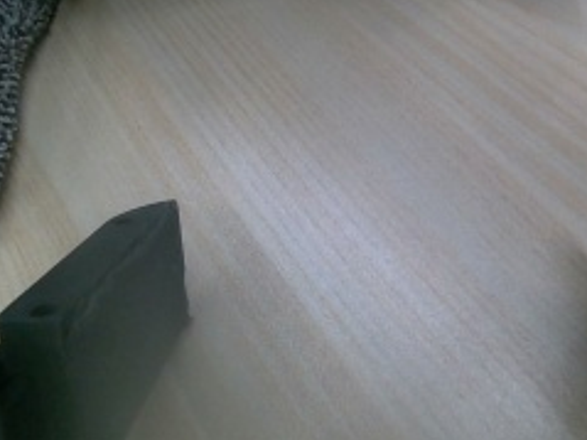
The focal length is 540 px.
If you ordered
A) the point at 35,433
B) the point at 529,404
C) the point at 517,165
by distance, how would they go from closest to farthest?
the point at 35,433 < the point at 529,404 < the point at 517,165

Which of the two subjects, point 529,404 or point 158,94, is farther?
point 158,94

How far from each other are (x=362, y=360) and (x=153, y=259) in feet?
0.139

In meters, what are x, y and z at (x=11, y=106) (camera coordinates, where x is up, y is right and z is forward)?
(0.026, -0.063, 0.126)

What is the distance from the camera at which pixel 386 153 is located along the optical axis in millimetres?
117

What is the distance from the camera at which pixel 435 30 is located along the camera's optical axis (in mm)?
132

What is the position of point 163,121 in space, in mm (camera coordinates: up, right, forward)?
(23, -30, 127)

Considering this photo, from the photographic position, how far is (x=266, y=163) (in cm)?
11.9

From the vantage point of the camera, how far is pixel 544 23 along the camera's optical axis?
13.0 cm

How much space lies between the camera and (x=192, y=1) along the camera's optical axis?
144 mm

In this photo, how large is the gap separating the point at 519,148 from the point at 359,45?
47 mm

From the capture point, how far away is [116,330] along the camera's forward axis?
0.235 feet

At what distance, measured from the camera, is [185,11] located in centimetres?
14.3

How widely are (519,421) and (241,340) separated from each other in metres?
0.052

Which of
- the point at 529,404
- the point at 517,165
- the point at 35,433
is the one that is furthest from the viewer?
the point at 517,165

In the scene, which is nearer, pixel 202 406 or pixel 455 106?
pixel 202 406

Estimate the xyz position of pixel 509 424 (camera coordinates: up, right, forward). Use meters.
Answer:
(-0.036, 0.038, 0.091)

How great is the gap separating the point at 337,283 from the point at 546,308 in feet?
0.133

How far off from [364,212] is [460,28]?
59 millimetres

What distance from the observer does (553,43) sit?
0.417 feet

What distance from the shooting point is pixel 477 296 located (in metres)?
0.101

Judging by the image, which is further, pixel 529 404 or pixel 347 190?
pixel 347 190

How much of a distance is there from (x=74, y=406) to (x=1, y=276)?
0.198ft
